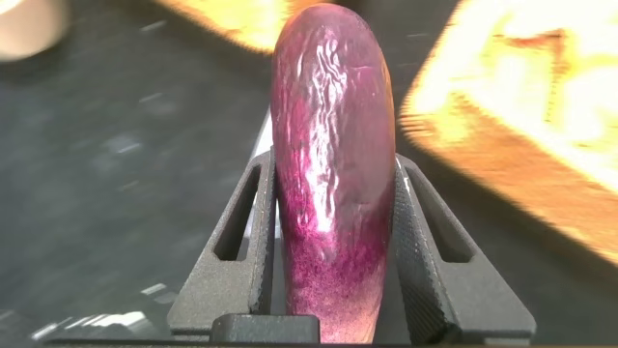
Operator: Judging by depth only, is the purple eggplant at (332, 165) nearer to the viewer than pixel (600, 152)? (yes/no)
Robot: yes
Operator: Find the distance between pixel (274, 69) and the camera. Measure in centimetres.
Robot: 10.9 centimetres
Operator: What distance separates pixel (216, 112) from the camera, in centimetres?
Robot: 21.3 centimetres
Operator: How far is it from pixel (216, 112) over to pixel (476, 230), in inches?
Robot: 7.7 inches
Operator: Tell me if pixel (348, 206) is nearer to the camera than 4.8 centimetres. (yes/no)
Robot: no
